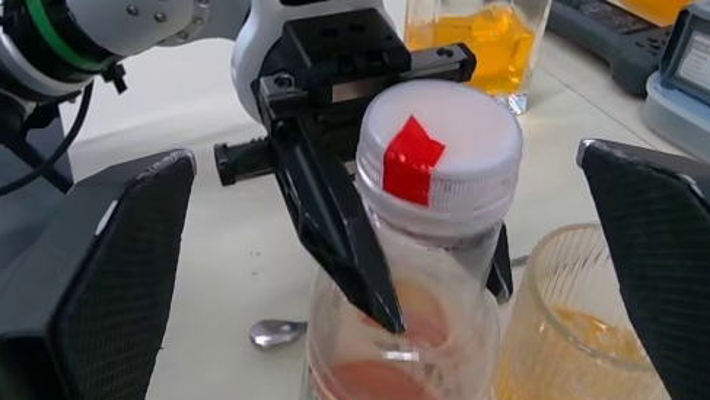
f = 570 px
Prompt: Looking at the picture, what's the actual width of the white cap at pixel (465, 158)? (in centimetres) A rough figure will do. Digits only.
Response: 3

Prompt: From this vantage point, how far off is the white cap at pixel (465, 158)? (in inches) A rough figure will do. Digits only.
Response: 4

